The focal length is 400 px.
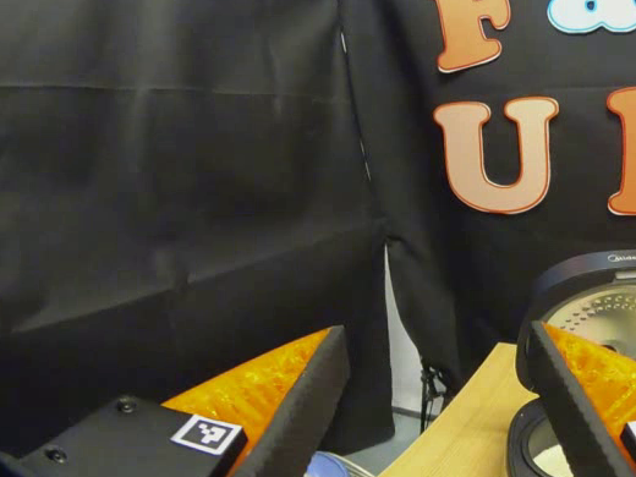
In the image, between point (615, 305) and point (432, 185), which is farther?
point (432, 185)

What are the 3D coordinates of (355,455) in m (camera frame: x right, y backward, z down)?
(0.068, -1.387, 1.023)

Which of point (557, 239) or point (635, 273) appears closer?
point (635, 273)

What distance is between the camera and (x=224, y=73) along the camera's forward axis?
734mm

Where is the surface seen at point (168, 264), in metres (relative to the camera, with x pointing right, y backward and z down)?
(-0.263, -0.649, 0.061)

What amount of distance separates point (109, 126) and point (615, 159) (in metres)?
0.978

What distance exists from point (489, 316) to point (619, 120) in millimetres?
701

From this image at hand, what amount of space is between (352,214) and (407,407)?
952 millimetres

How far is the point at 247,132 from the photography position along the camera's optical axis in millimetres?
793

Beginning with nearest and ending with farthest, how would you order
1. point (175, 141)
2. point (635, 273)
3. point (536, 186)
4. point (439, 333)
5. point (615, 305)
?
point (635, 273) → point (615, 305) → point (175, 141) → point (536, 186) → point (439, 333)

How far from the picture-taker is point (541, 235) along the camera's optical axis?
0.809m

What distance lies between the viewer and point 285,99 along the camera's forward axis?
87.2 cm

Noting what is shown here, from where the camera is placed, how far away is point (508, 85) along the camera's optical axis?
756 mm

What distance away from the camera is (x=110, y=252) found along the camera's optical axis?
57.1 cm

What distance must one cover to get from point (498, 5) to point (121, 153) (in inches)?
35.79

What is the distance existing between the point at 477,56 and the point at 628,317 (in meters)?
0.776

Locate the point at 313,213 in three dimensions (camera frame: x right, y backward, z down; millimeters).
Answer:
(-11, -935, -67)

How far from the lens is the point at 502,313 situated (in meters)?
0.979

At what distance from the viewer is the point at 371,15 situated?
977 mm

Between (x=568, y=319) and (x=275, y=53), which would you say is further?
(x=275, y=53)

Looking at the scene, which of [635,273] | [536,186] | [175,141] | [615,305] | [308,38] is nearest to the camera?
[635,273]

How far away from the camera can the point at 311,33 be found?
0.939 metres

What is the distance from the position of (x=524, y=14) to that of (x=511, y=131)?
1.107 feet
